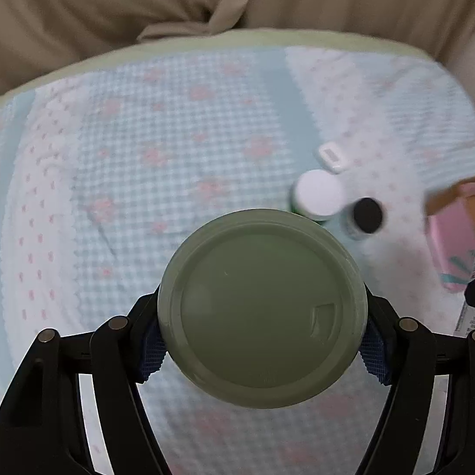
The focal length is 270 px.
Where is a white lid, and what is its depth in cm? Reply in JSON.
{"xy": [318, 193], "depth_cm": 36.7}
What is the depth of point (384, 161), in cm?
46.4
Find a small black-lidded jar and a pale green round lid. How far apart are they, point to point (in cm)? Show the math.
Small black-lidded jar: at (364, 218), depth: about 37.3 cm
Pale green round lid: at (263, 304), depth: about 8.7 cm
Gap across the image: about 14.8 cm
Depth gap = 37.3 - 8.7 = 28.6 cm
Total distance = sqrt(gap across the image^2 + depth gap^2) = sqrt(14.8^2 + 28.6^2) = 32.2 cm
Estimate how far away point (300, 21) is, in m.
0.638
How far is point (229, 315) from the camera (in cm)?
8.6
